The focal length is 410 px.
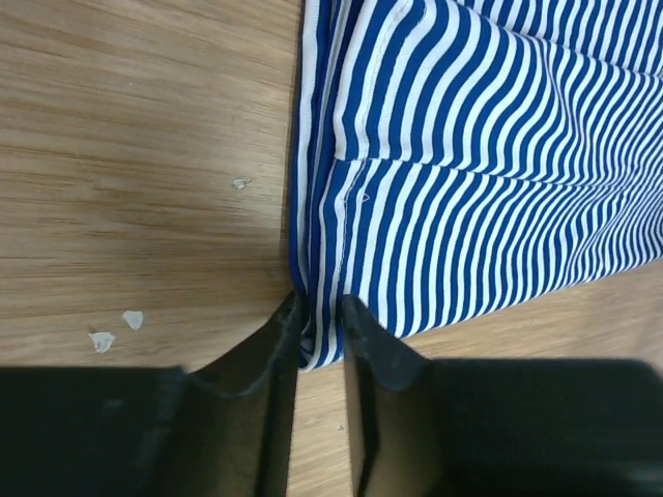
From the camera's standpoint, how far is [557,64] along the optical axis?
0.591ft

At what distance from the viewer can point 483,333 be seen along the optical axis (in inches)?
9.49

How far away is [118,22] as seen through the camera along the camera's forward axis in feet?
0.302

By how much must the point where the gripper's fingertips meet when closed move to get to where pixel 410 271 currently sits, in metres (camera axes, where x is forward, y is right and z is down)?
(0.029, 0.037, -0.009)

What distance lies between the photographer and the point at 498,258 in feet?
0.705

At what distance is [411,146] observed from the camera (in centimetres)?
15.1

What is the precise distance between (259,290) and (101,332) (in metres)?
0.050

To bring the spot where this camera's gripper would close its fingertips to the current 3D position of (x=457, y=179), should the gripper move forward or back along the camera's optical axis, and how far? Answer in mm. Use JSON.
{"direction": "forward", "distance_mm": 23}

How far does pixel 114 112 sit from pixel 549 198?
20.9 centimetres

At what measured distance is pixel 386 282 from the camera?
0.560ft

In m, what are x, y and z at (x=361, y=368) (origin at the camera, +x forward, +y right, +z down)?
(0.082, 0.006, 0.024)

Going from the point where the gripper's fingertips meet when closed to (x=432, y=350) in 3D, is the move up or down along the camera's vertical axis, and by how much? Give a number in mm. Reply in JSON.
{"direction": "down", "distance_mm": 35}

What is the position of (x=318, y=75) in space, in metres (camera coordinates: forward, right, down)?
(0.122, -0.004, -0.053)

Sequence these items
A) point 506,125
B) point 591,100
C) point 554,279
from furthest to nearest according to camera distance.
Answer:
point 554,279 > point 591,100 > point 506,125

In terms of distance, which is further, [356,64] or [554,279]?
[554,279]

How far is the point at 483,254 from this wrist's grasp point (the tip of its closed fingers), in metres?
0.099

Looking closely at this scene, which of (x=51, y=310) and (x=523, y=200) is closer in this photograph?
(x=51, y=310)

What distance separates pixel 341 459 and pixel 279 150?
0.540 ft

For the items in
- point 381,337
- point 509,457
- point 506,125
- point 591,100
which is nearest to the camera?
point 509,457

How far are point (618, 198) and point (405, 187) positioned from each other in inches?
7.73

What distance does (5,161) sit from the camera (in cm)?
9.1

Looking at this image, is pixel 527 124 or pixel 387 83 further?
pixel 527 124

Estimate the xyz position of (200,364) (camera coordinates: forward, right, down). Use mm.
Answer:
(140, -46, 40)

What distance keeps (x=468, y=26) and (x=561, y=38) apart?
68 mm

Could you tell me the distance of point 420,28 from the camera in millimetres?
132

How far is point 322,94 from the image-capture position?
124mm

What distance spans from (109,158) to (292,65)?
0.057m
